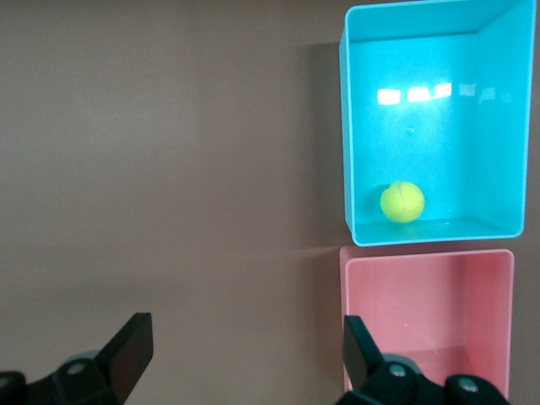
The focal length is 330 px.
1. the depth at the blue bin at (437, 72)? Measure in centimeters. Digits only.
52.5
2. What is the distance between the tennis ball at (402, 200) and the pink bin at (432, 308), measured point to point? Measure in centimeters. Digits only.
22.2
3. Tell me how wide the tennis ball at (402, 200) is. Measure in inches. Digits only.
2.5
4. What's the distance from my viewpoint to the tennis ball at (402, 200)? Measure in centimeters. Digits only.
49.9
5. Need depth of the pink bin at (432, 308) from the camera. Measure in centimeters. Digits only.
57.4
